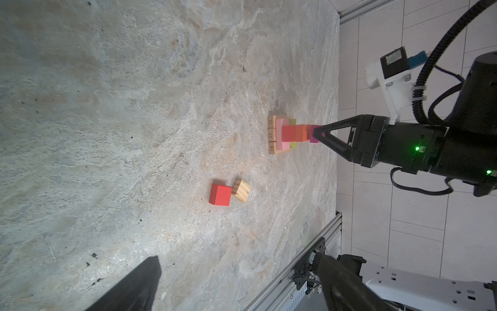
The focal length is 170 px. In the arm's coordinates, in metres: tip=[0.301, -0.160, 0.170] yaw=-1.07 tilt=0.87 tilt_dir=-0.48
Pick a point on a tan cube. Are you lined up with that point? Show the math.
Tan cube: at (240, 190)
Going straight down, the gripper lands at: (143, 208)
Error right in the image ≈ 0.151 m
Error up in the image ≈ 0.004 m
Image right, in the arm's axes = (cos(yaw), sin(yaw)) = (cos(-1.07), sin(-1.07)) = (0.480, -0.877)
Image up, in the arm's axes = (-sin(yaw), cos(yaw)) = (0.877, 0.480)
Move = error right × image right + error up × image up = 0.151 × (0.480, -0.877) + 0.004 × (0.877, 0.480) = (0.076, -0.131) m
Target = tip + move = (0.301, -0.160) + (0.076, -0.131) = (0.377, -0.291) m
Distance to move = √(0.076² + (-0.131)²) = 0.151 m
Lined up (within 0.02 m)? 0.151 ≥ 0.02, so no
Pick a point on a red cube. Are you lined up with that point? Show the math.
Red cube: at (220, 191)
Going straight down, the gripper lands at: (143, 208)
Error right in the image ≈ 0.106 m
Error up in the image ≈ 0.008 m
Image right, in the arm's axes = (cos(yaw), sin(yaw)) = (cos(-1.07), sin(-1.07)) = (0.480, -0.877)
Image up, in the arm's axes = (-sin(yaw), cos(yaw)) = (0.877, 0.480)
Move = error right × image right + error up × image up = 0.106 × (0.480, -0.877) + 0.008 × (0.877, 0.480) = (0.058, -0.089) m
Target = tip + move = (0.301, -0.160) + (0.058, -0.089) = (0.359, -0.249) m
Distance to move = √(0.058² + (-0.089)²) = 0.106 m
Lined up (within 0.02 m)? 0.106 ≥ 0.02, so no
